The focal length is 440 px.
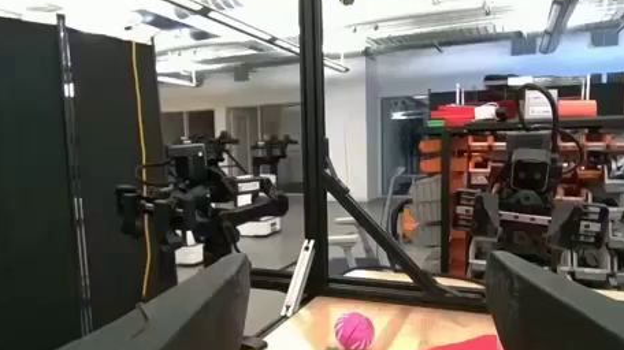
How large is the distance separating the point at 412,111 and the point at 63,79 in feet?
12.309

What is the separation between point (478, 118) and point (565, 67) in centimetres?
292.7

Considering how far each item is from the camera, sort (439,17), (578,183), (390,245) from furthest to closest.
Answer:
(439,17)
(578,183)
(390,245)

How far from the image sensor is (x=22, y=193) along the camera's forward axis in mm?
1988

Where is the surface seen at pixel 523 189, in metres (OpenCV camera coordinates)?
(0.282, 0.019, 0.579)

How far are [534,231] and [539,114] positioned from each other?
1.785m

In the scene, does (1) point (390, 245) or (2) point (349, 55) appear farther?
(2) point (349, 55)

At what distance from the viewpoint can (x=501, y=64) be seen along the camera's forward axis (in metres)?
4.880

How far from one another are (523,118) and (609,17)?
333.3cm

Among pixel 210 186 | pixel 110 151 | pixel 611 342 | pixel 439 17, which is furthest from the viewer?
pixel 439 17

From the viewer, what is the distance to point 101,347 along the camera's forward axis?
6.1 centimetres

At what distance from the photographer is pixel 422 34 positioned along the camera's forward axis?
4962mm

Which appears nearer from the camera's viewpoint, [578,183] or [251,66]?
[578,183]

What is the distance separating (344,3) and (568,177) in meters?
3.127

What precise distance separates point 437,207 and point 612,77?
8.942ft

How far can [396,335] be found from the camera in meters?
0.640

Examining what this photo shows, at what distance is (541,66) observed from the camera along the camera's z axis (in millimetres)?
4683

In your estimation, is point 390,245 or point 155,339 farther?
point 390,245

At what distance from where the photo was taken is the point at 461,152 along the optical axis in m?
2.573

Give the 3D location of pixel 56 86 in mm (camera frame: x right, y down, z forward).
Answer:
(-1221, -421, 2155)

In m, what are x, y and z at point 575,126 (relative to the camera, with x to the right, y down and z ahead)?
(1.225, -0.225, 2.023)

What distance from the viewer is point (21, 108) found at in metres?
2.007

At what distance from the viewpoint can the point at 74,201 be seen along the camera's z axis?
2.185m
